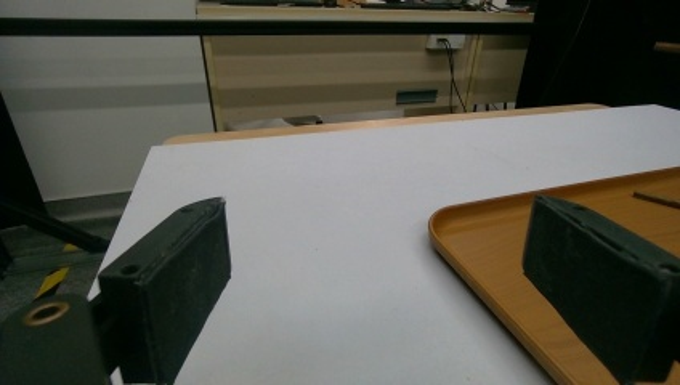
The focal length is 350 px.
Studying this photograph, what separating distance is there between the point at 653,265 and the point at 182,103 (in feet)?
4.557

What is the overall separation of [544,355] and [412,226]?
12.1 cm

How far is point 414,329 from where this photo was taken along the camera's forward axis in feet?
0.574

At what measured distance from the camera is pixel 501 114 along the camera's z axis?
0.583m

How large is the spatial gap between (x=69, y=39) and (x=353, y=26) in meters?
0.878

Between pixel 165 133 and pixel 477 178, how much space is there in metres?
1.243

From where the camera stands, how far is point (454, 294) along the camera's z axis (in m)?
0.197

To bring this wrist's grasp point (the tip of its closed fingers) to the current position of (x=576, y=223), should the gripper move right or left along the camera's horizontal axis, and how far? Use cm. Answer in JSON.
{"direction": "right", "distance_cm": 4.6}

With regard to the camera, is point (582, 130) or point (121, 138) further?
point (121, 138)

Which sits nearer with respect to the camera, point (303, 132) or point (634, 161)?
point (634, 161)

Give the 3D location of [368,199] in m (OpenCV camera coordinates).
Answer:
(0.024, 0.007, 0.291)

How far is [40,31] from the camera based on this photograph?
82.8cm

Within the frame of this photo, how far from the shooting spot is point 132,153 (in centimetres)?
127.4

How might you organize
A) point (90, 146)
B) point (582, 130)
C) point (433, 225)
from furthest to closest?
point (90, 146) → point (582, 130) → point (433, 225)

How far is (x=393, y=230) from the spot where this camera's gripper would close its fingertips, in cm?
14.4

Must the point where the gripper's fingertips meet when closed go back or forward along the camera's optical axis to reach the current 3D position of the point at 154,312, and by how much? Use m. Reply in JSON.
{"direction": "back", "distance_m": 0.050}

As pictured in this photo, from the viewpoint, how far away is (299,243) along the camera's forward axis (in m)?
0.237

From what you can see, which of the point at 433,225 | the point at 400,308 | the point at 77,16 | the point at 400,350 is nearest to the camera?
the point at 400,350

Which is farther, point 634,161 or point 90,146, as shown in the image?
point 90,146

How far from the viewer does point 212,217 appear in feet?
0.286

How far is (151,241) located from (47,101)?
141.6 centimetres

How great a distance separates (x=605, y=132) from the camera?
464mm

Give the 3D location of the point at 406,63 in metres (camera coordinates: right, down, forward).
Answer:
(0.287, -0.547, 1.478)

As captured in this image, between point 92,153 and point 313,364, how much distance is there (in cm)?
139.7

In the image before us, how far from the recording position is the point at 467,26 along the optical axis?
1146 mm

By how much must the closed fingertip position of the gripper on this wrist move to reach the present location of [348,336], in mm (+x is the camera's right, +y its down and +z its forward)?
(-6, 65, 58)

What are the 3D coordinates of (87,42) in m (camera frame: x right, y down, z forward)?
(-0.794, -0.470, 1.085)
